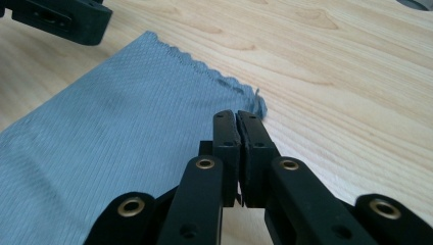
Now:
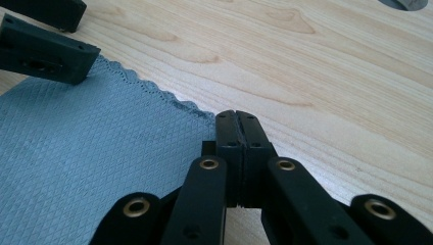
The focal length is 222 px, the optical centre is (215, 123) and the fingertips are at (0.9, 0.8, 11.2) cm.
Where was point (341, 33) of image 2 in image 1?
[362, 29]
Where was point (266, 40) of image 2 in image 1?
[295, 33]
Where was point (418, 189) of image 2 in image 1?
[424, 153]
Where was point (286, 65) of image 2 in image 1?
[311, 53]
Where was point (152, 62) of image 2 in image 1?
[203, 49]
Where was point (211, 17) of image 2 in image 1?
[250, 16]
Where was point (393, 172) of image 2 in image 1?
[403, 138]
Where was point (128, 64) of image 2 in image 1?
[183, 49]
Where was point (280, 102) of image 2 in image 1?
[305, 81]
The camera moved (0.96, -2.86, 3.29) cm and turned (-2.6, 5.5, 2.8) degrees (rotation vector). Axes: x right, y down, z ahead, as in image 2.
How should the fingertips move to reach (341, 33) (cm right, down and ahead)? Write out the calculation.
In image 1: (362, 29)
Lens distortion: small
With the camera's turn undone = (362, 29) rotated by (2.6, -5.5, -2.8) degrees = (331, 16)
Parallax in y = 16 − 33 = -17 px
Pixels from centre = 16 − 123 = -107 px
Depth = (focal length × move down − pixels from centre × move ahead) / parallax = (222 × (-2.86) − (-107) × 3.29) / (-17) = (-634.92 − (-352.03)) / (-17) = -282.89 / (-17) = 16.6 cm
Right of the camera = (x − centre x) × depth / focal length = (341 − 215) × 16.6 / 222 = 9.4 cm
Down from the camera = (y − centre y) × depth / focal length = (33 − 123) × 16.6 / 222 = -6.7 cm
Offset = (right, down, depth) − fingertips = (9.4, -6.7, 16.6) − (0.9, 0.8, 11.2) = (8.5, -7.5, 5.4) cm
Is that point where the fingertips would close? no
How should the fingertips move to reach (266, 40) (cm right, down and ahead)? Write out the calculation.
In image 1: (295, 33)
Lens distortion: small
With the camera's turn undone = (295, 33) rotated by (2.6, -5.5, -2.8) degrees = (268, 21)
Parallax in y = 21 − 40 = -19 px
Pixels from centre = 21 − 123 = -102 px
Depth = (focal length × move down − pixels from centre × move ahead) / parallax = (222 × (-2.86) − (-102) × 3.29) / (-19) = (-634.92 − (-335.58)) / (-19) = -299.34 / (-19) = 15.8 cm
Right of the camera = (x − centre x) × depth / focal length = (266 − 215) × 15.8 / 222 = 3.6 cm
Down from the camera = (y − centre y) × depth / focal length = (40 − 123) × 15.8 / 222 = -5.9 cm
Offset = (right, down, depth) − fingertips = (3.6, -5.9, 15.8) − (0.9, 0.8, 11.2) = (2.7, -6.7, 4.6) cm
Is that point where the fingertips would close? no
